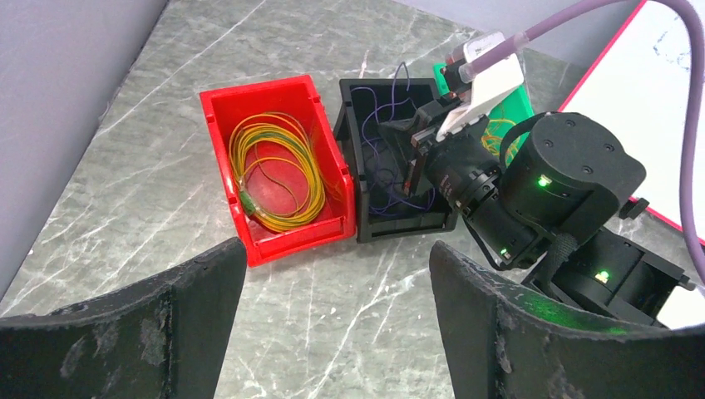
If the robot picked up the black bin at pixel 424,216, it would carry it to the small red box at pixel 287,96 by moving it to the left in the frame.
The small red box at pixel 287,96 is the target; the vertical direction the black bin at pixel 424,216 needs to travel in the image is up.
